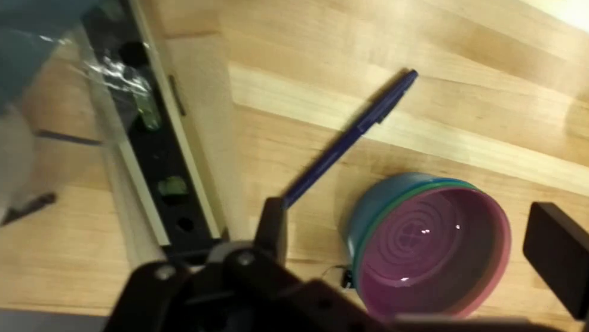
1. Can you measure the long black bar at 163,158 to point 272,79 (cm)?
9.0 cm
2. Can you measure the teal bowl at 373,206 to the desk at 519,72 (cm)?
16.5 cm
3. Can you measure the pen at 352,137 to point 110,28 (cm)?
17.2 cm
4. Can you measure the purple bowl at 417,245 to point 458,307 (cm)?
5.7 cm
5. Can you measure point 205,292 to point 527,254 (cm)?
11.5 cm
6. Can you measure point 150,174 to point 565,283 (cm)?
23.8 cm
